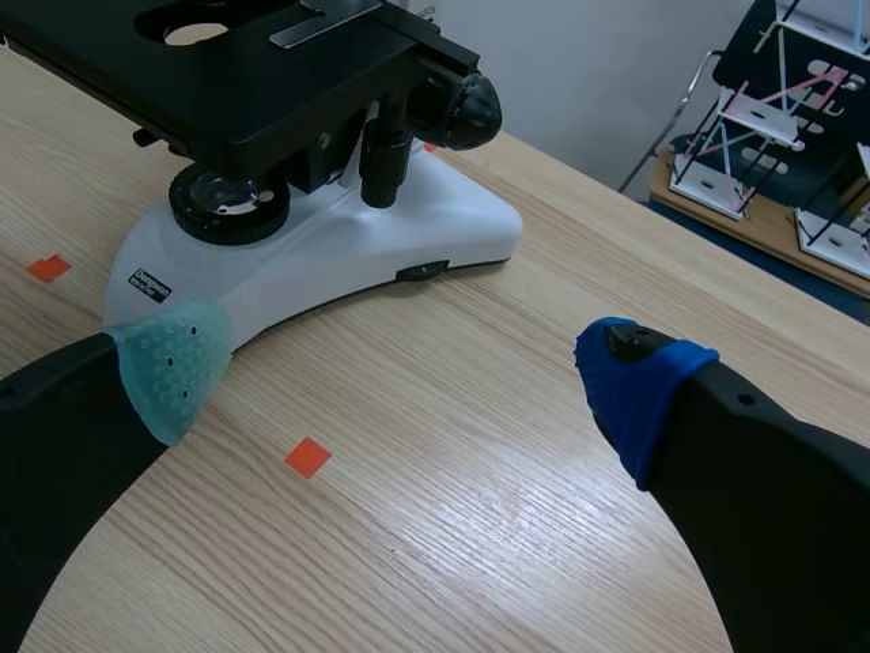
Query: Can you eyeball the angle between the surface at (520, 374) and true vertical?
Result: 90 deg
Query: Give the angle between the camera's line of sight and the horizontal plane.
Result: 52 deg
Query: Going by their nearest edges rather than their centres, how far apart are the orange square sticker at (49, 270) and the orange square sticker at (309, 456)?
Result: 196 mm
